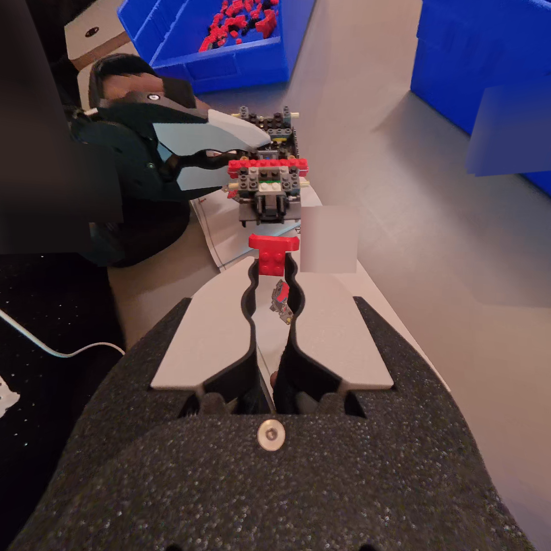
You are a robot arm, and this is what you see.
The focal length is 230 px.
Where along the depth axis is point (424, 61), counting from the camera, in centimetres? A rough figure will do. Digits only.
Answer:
24
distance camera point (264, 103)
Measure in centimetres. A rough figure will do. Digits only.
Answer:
32
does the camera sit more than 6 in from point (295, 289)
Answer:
No.
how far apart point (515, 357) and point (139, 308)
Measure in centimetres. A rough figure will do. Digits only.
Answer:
34
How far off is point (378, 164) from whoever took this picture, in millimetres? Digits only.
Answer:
252
